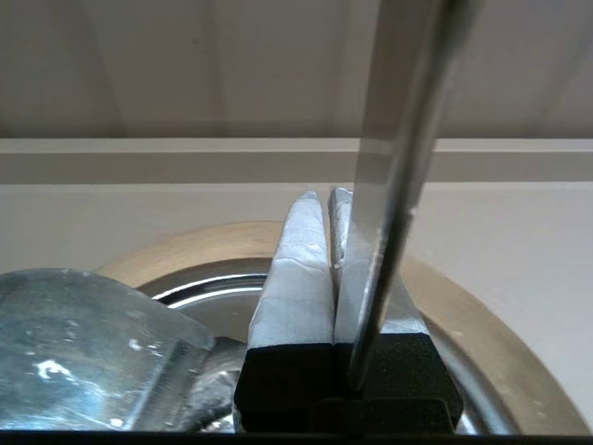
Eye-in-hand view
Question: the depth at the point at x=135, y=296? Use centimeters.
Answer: 16.8 centimeters

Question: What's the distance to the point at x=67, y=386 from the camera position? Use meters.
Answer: 0.138 meters

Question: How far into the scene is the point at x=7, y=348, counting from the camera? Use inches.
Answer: 5.4 inches

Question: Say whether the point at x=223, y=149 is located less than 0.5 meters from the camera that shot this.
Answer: Yes

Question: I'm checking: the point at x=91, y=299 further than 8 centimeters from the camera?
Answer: Yes

